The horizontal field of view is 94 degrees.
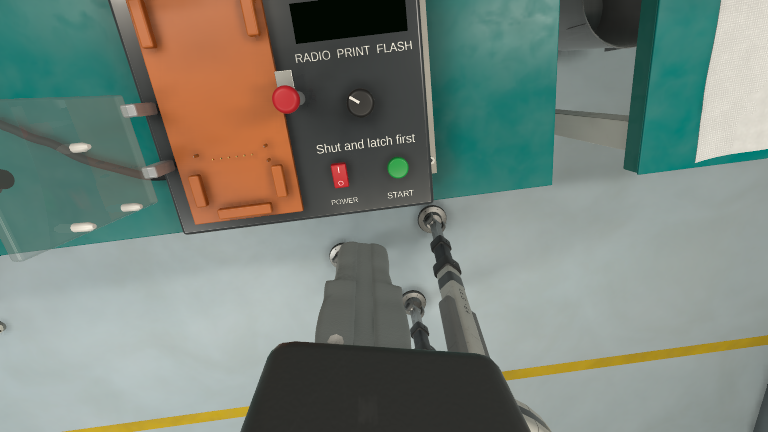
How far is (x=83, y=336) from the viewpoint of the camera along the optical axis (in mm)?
1288

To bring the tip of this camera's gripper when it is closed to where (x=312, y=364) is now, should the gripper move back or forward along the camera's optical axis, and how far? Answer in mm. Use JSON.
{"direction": "back", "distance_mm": 123}

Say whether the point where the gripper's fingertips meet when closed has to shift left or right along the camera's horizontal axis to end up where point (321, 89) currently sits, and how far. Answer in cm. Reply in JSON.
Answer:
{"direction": "left", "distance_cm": 4.5}

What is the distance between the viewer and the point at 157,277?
1.230 metres

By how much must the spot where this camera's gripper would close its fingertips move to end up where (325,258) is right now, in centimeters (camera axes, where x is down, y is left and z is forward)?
(12.7, 19.3, 107.6)

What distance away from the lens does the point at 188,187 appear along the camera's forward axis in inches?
13.01

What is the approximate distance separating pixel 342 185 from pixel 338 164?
0.070 feet

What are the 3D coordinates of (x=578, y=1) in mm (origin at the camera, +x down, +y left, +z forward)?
(-482, -437, 805)

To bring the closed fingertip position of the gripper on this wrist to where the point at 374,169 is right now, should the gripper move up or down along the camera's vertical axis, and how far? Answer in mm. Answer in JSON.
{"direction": "up", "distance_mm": 64}

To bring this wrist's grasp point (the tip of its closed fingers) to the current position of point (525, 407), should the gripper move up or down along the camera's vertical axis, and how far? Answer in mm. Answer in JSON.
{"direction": "down", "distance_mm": 243}

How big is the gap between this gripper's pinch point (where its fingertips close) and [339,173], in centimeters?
18.0

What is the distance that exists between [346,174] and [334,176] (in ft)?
0.037

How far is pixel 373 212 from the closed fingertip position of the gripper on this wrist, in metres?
1.032

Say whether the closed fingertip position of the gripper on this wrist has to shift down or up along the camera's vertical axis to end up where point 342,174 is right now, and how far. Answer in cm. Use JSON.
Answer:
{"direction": "up", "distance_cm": 5.9}

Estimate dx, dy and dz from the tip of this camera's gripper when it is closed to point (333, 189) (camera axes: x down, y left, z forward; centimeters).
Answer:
(-4.6, 3.8, 17.8)

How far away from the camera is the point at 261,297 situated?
1.278 metres

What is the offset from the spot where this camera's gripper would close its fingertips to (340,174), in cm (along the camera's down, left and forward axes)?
(-5.9, 3.0, 16.7)

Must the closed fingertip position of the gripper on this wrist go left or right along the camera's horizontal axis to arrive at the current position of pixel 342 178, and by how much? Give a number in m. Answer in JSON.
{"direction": "left", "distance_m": 0.029}

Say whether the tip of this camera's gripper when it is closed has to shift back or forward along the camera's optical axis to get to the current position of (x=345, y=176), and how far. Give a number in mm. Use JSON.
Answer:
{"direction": "forward", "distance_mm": 169}

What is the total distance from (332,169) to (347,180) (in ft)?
0.058
